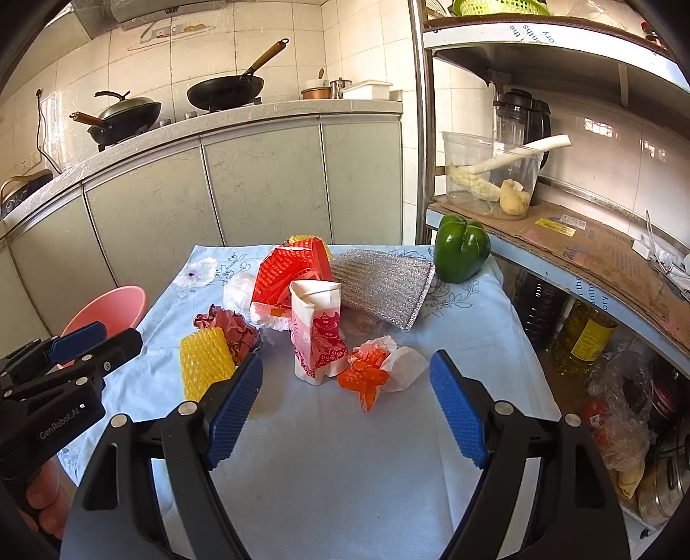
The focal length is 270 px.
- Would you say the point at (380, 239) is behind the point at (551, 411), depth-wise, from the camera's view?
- yep
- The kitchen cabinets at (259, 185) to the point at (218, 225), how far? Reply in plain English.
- Just about 17.6cm.
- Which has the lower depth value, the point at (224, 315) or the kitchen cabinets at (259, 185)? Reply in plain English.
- The nearer one is the point at (224, 315).
